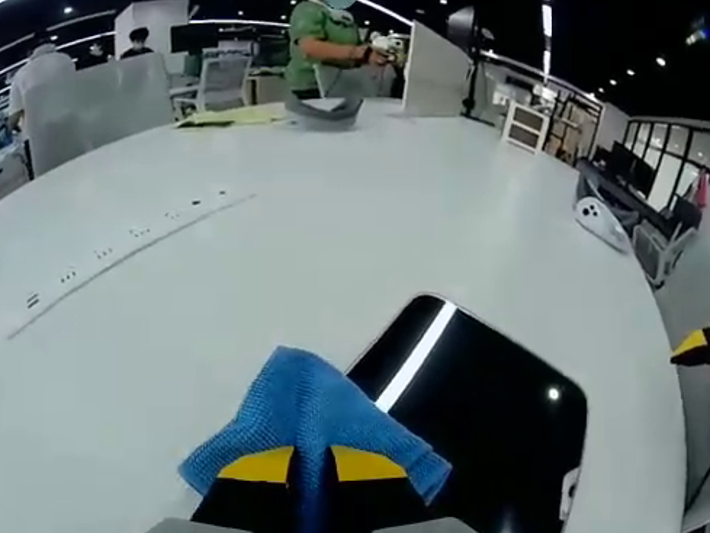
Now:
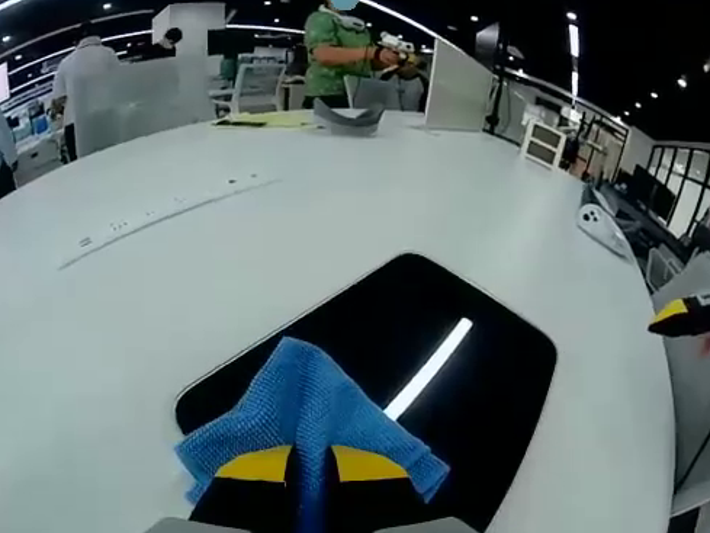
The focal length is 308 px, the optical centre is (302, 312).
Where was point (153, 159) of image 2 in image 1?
[112, 174]
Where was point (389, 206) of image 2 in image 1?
[386, 222]
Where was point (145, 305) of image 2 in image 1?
[111, 392]
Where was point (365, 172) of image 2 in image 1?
[351, 176]
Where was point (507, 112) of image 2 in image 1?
[483, 94]
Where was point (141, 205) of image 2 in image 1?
[98, 239]
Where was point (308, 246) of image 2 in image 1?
[299, 289]
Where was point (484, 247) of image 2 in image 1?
[495, 266]
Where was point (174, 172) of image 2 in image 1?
[135, 190]
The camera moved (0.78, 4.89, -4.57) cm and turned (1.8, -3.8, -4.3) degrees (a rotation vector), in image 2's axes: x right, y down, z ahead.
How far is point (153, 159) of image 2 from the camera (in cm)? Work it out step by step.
Match in image 1: (112, 174)
Lens distortion: too large to triangulate
Depth by eye ≈ 48.5 cm
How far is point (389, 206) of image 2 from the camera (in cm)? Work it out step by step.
Match in image 1: (386, 222)
Lens distortion: too large to triangulate
Depth by eye ≈ 33.4 cm
